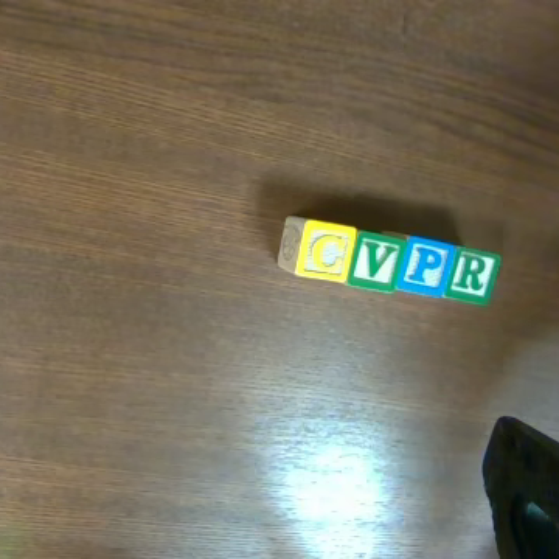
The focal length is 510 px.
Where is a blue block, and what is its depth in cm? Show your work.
Position in the image: (430, 255)
Edge pixels: (420, 293), (433, 240)
Size in the image = √((433 − 420)² + (293 − 240)²) = 55 px
Physical size ≈ 3.0 cm
Depth = focal length × physical size / size in the image = 510 × 3.0 / 55 = 27.8 cm
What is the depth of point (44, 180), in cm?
26.1
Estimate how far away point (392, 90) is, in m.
0.287
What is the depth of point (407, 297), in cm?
31.3
